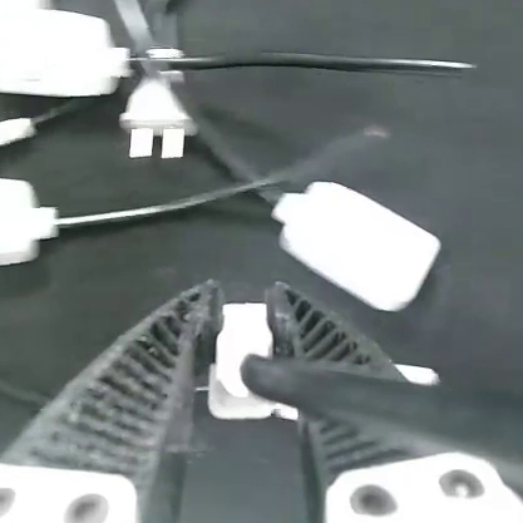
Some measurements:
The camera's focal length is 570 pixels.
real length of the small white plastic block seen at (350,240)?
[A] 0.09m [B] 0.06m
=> [B]
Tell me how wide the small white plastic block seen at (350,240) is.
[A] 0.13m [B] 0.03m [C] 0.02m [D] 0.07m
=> [B]
